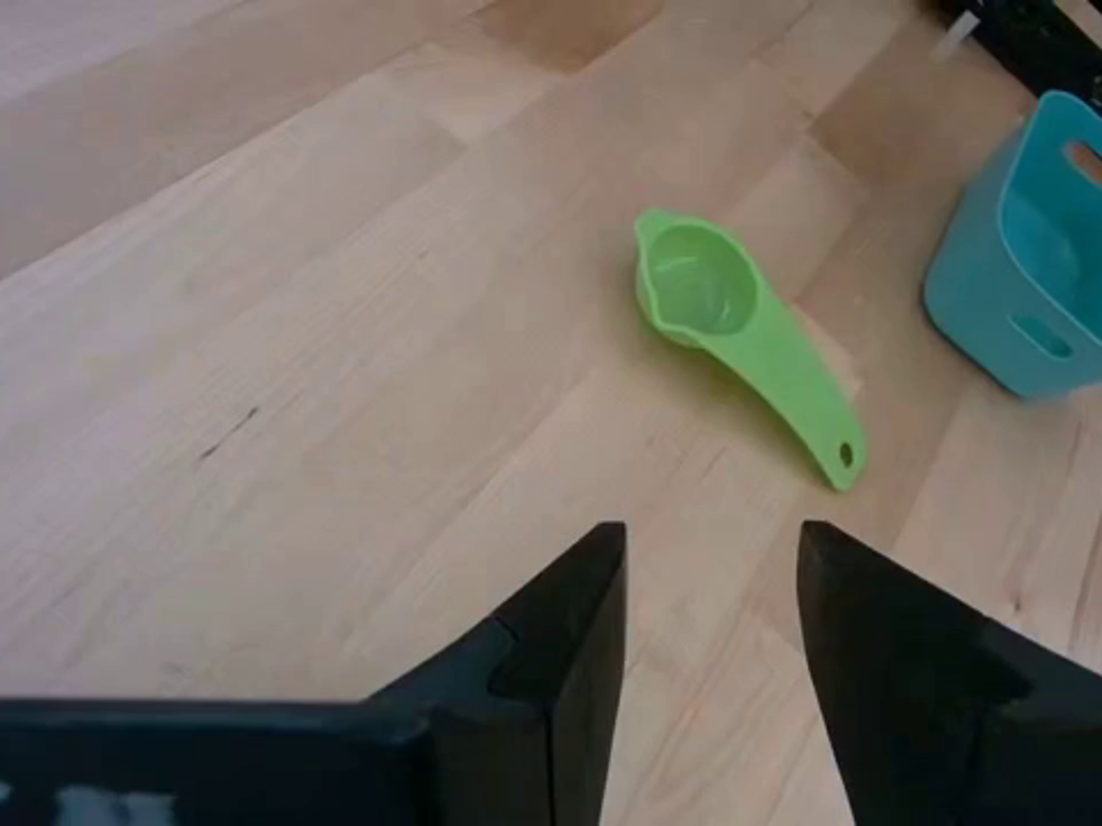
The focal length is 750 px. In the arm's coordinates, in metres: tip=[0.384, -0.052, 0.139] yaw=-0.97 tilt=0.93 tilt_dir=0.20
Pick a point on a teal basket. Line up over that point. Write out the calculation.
Teal basket: pixel (1071, 205)
Where the gripper would land: (457, 678)
Error right in the image ≈ 0.311 m
Error up in the image ≈ 0.275 m
Image right, in the arm's axes = (cos(yaw), sin(yaw)) = (cos(-0.97), sin(-0.97)) = (0.565, -0.825)
Image up, in the arm's axes = (-sin(yaw), cos(yaw)) = (0.825, 0.565)
Move = error right · image right + error up · image up = 0.311 · (0.565, -0.825) + 0.275 · (0.825, 0.565) = (0.403, -0.101) m
Target = tip + move = (0.384, -0.052) + (0.403, -0.101) = (0.787, -0.153) m
Distance to move = √(0.403² + (-0.101)²) = 0.415 m
Lined up already (within 0.02 m)? 0.415 ≥ 0.02, so no
